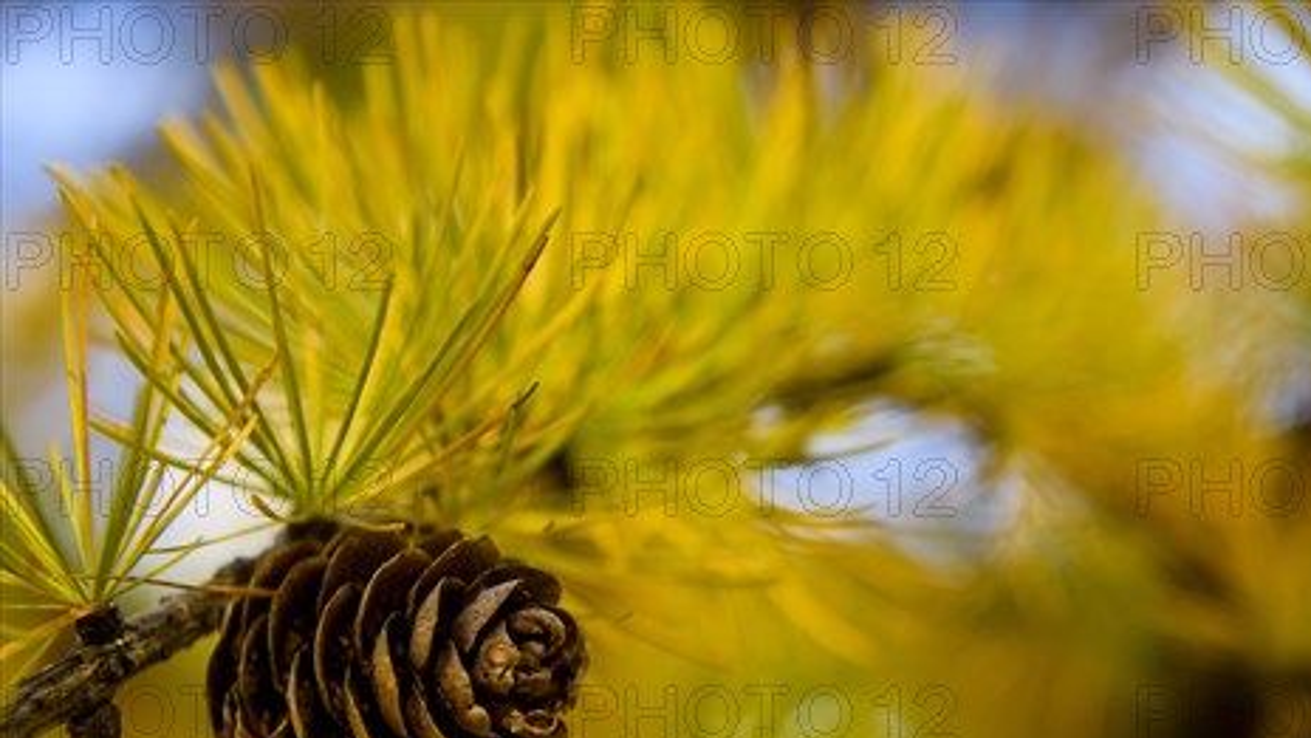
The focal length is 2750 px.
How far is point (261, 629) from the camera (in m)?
0.213
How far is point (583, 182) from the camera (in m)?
0.251
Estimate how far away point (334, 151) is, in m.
0.237
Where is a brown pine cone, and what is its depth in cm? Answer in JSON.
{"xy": [391, 680], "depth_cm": 21.0}
